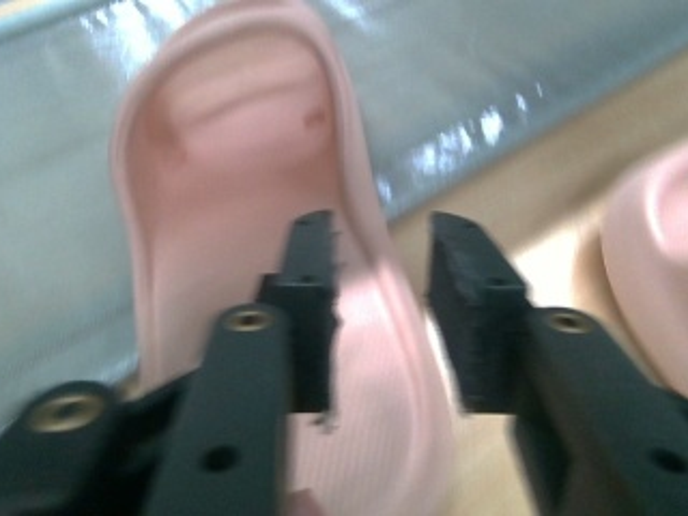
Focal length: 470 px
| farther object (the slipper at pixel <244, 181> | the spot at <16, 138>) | spot at <16, 138> |
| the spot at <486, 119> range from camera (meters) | 0.235 |
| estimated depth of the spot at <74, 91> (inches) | 10.4 |
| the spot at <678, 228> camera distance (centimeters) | 16.6 |
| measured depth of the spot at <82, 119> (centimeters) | 25.1 |
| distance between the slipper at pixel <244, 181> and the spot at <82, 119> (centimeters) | 11.5 |
